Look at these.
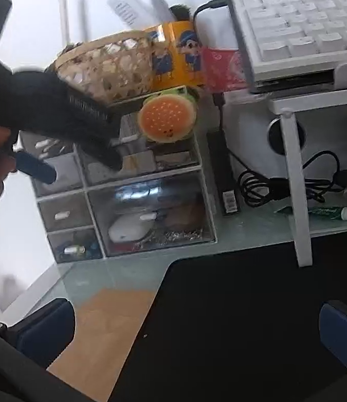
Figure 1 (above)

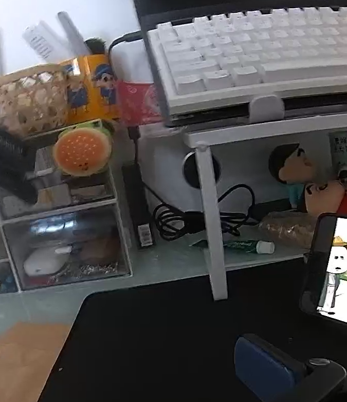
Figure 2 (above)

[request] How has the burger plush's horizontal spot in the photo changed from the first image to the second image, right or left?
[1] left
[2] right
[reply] 1
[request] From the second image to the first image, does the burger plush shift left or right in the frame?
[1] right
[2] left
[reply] 1
